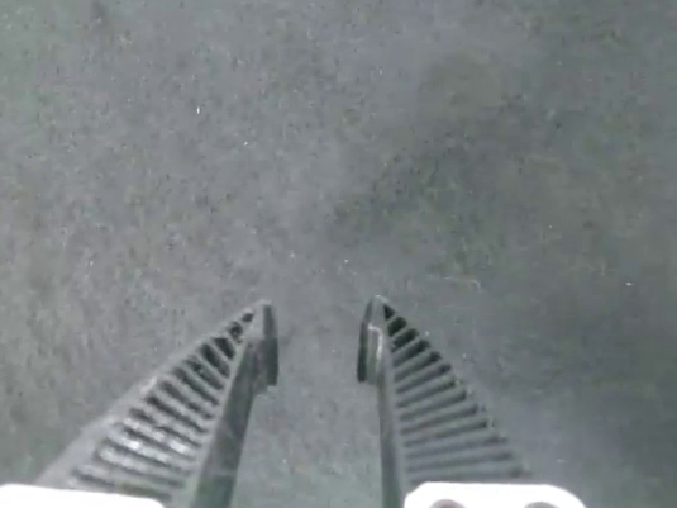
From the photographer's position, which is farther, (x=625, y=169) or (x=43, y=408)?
(x=43, y=408)

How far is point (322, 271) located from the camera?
0.574ft

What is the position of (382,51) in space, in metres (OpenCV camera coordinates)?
(0.013, -0.061, 0.174)

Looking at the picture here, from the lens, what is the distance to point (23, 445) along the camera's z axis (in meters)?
0.196

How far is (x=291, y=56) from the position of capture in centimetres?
18.0

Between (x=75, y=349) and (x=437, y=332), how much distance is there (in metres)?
0.121

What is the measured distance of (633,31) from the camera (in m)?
0.158

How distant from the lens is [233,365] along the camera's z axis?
0.358 ft

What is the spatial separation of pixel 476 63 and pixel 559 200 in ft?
0.150

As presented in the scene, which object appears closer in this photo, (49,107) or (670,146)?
(670,146)

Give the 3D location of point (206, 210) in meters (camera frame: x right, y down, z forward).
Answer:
(-0.043, -0.014, 0.185)

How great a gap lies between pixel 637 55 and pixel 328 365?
0.397 ft

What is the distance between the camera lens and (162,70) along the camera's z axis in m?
0.190

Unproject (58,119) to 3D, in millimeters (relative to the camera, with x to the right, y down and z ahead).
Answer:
(-99, -47, 199)

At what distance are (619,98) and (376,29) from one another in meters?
0.071

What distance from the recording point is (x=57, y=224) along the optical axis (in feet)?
0.647

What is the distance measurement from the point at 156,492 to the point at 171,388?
22 mm

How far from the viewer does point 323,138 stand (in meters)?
0.177

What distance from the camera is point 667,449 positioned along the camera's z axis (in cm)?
15.2
